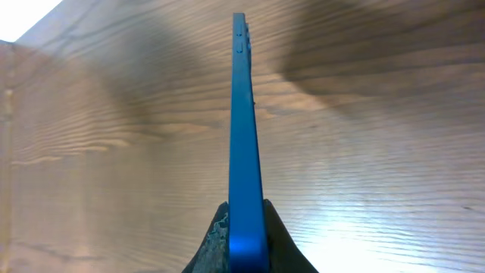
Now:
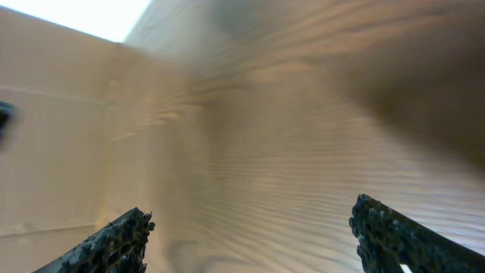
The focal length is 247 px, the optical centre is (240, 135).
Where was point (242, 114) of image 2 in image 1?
[209, 149]
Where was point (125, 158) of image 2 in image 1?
[44, 186]
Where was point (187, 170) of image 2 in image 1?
[146, 200]
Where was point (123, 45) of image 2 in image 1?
[21, 46]
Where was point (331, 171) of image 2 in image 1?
[301, 202]
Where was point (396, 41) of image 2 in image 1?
[345, 107]
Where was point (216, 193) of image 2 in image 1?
[186, 223]
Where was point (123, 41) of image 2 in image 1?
[19, 41]
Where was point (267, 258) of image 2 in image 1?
out of view
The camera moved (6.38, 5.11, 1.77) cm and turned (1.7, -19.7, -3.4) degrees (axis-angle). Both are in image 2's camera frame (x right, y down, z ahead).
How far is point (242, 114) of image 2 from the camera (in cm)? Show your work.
In image 1: (209, 149)
Lens distortion: small
Without the rotation = (209, 149) rotated by (-1.7, 19.7, 3.4) degrees = (294, 157)
Shift in x = 294 - 242 = 52 px
Pixels from centre = 294 - 240 = 54 px
Depth = (focal length · move right - pixels from centre · move ahead) / shift = (247 · 6.38 - 54 · 1.77) / 52 = (1575.86 - 95.58) / 52 = 1480.28 / 52 = 28.5 cm
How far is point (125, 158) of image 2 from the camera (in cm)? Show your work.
In image 1: (44, 186)
Lens distortion: small
Without the rotation = (44, 186) rotated by (-1.7, 19.7, 3.4) degrees = (153, 177)
Shift in x = 153 - 125 = 28 px
Pixels from centre = 153 - 240 = -87 px
Depth = (focal length · move right - pixels from centre · move ahead) / shift = (247 · 6.38 - (-87) · 1.77) / 28 = (1575.86 - (-153.99)) / 28 = 1729.85 / 28 = 61.8 cm
